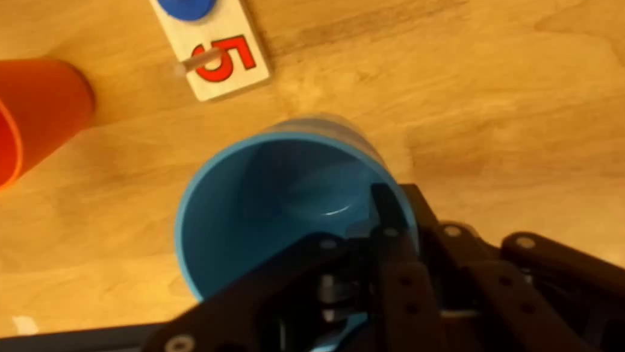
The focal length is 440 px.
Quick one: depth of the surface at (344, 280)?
0.119m
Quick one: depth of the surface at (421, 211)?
0.144m
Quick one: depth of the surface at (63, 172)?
0.358m
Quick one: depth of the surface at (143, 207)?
0.360m
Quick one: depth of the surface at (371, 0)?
0.261m
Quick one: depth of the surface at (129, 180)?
0.351m
